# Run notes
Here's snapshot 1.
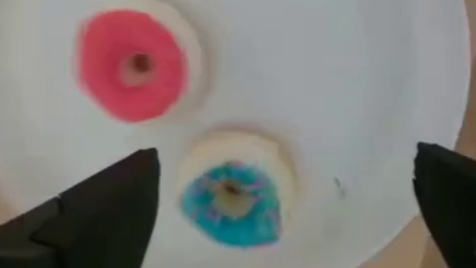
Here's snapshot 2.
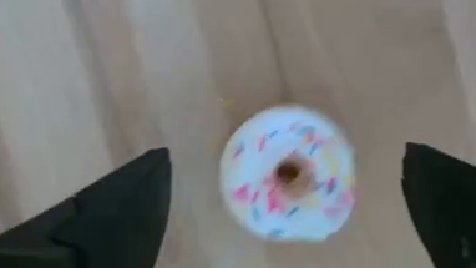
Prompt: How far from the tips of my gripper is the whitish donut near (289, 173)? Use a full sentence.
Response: The gap between the jaw tips and the whitish donut near (289, 173) is about 4.2 cm.

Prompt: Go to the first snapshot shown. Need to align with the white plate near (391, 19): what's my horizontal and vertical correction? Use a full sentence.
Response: Lining the jaws up with the white plate near (391, 19) requires a translation of 4.5 cm to the right and 2.6 cm up.

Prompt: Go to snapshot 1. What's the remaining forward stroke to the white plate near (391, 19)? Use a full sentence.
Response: Depth-wise, along the approach, the white plate near (391, 19) lies in front of the fingers by 5.7 cm.

